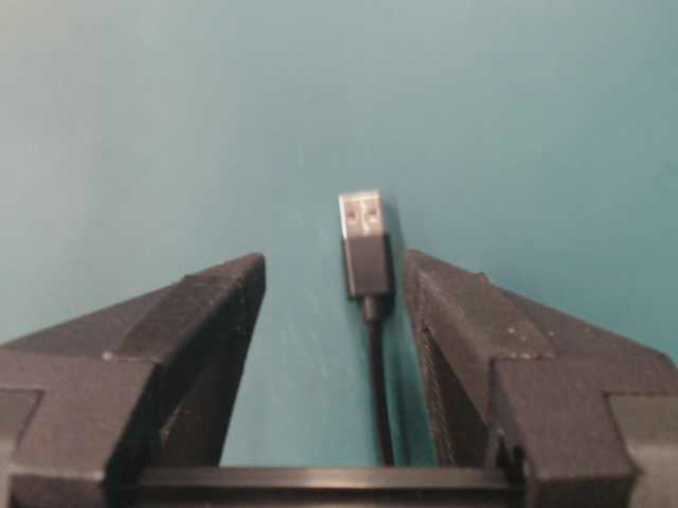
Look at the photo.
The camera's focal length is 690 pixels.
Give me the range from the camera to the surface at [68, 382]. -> Approximately 0.076 metres.
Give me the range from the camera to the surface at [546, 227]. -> Approximately 0.193 metres.
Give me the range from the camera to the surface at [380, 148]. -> Approximately 0.211 metres.
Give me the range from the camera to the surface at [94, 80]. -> Approximately 0.232 metres.
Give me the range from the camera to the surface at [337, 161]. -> Approximately 0.211 metres.
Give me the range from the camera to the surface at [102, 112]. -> Approximately 0.228 metres.
